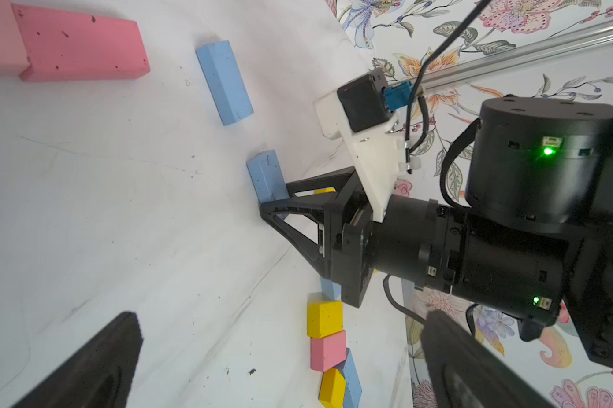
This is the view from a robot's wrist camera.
Which direction, right or left, do you sweep the long pink block at (x=79, y=46) to get it farther from the gripper, as the camera sees it?
Answer:
left
To find the long pink block at (x=79, y=46) in the image after spotting the yellow block at (x=332, y=393), should I look left or right?
Answer:
left
A rope from the camera is just long enough to reach the small blue block at (x=347, y=367). Would it reach the long pink block at (x=79, y=46) too?
Answer:
yes
In 'the long pink block at (x=79, y=46) is ___ the camera than the yellow block at (x=332, y=393)', which phrase, farther from or closer to, would make the sentence right?
Answer:
closer to
